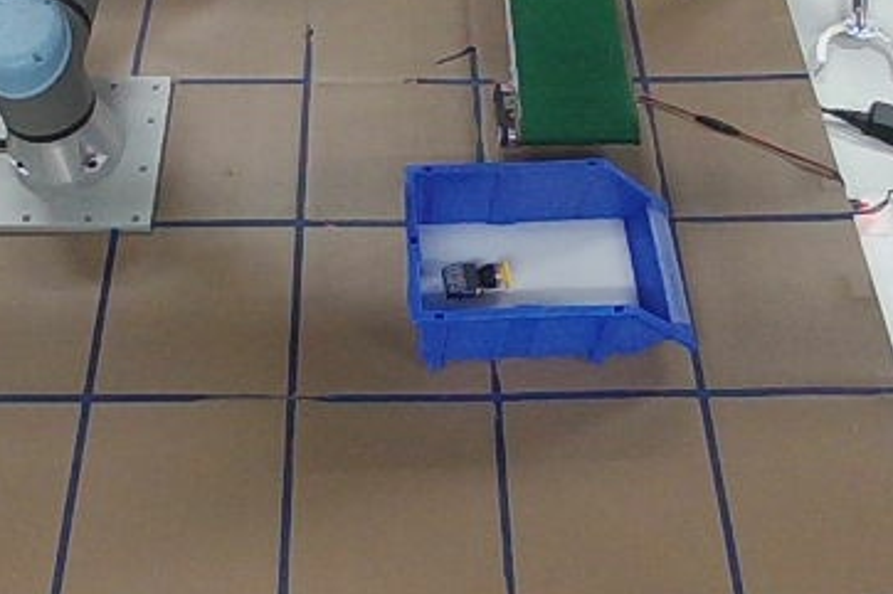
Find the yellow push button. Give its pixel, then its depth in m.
(460, 279), 1.073 m
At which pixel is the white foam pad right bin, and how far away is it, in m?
(556, 264), 1.098 m
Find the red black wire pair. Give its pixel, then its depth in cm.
(696, 117), 125.8 cm
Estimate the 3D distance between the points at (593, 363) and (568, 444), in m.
0.10
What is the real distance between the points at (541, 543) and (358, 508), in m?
0.20
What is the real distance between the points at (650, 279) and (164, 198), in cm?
62.5
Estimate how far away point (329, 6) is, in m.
1.37
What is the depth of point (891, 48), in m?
1.41
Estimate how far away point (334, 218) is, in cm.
118.5
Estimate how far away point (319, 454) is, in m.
1.03
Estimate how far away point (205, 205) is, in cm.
119.4
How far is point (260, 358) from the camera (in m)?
1.09
